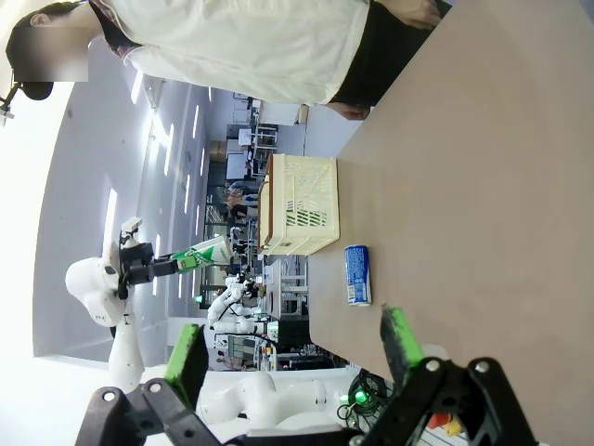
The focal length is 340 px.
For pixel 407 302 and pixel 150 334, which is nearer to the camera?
pixel 407 302

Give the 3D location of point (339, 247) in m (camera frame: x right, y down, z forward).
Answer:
(0.123, 0.056, 0.971)

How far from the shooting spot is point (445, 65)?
457 mm

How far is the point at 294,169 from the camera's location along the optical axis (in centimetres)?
96.5

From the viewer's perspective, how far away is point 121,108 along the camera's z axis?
9.641 ft

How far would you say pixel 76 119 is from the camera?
2.128 m

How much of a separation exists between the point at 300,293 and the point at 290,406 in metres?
2.650

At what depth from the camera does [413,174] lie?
0.572 m

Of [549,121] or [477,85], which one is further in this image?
[477,85]

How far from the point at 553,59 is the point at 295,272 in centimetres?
359.4

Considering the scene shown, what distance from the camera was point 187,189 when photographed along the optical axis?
186.55 inches

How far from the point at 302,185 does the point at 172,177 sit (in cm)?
407.1

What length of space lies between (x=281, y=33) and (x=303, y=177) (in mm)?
461

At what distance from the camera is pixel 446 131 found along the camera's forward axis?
47.0 centimetres

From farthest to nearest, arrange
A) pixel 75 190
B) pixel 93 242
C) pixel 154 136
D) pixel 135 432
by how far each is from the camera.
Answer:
pixel 154 136, pixel 93 242, pixel 75 190, pixel 135 432

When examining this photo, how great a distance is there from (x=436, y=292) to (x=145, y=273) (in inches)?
23.84

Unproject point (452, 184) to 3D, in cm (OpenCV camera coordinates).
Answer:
(23.3, -6.6, 46.1)

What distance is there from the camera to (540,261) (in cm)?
29.1

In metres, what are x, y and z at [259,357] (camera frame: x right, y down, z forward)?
(-0.373, 1.263, 3.095)

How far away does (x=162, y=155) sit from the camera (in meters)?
4.187

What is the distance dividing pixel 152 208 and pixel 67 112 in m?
2.159

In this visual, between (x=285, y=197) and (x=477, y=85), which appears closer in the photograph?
(x=477, y=85)

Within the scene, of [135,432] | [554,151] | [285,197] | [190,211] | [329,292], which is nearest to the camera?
[135,432]
